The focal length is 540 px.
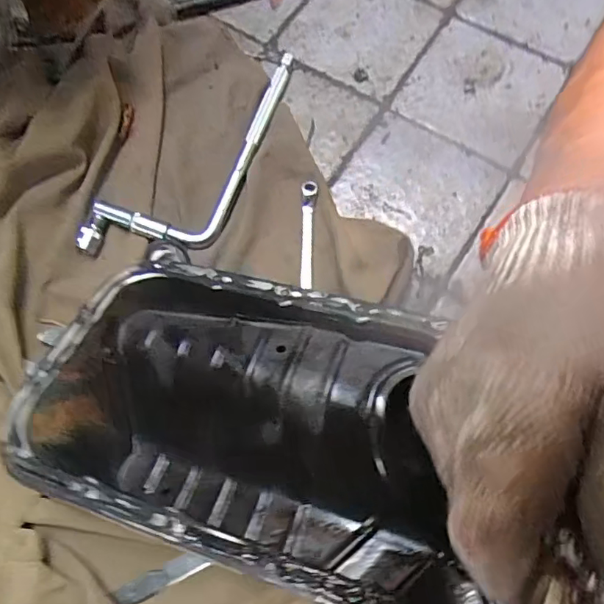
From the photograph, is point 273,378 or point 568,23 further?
point 568,23

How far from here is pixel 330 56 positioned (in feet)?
2.01

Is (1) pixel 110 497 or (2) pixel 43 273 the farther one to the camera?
(2) pixel 43 273

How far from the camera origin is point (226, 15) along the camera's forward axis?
0.61 meters

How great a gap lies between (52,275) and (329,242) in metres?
0.28

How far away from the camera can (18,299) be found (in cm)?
49.6

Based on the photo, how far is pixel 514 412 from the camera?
0.533 feet

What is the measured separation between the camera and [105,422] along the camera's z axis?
0.41 m

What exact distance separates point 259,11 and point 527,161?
336 mm

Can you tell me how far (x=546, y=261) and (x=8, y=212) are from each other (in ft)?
1.59

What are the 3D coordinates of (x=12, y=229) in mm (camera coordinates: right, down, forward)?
(-277, -69, 504)

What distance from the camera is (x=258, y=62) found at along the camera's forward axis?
616mm

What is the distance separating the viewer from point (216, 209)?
1.808 feet

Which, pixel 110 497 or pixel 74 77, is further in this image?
pixel 74 77

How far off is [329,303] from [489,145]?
0.30m

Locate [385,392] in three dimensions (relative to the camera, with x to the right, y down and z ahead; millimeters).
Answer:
(60, 66, 394)

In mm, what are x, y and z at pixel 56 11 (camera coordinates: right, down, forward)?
(-261, -309, 570)

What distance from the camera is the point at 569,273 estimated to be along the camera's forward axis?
7.58 inches

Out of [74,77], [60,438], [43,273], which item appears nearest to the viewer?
[60,438]

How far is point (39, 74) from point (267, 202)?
26.4 cm

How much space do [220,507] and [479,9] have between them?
1.946 feet

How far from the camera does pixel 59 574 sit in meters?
0.43

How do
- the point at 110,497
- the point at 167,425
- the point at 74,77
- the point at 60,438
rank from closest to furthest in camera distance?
1. the point at 110,497
2. the point at 60,438
3. the point at 167,425
4. the point at 74,77
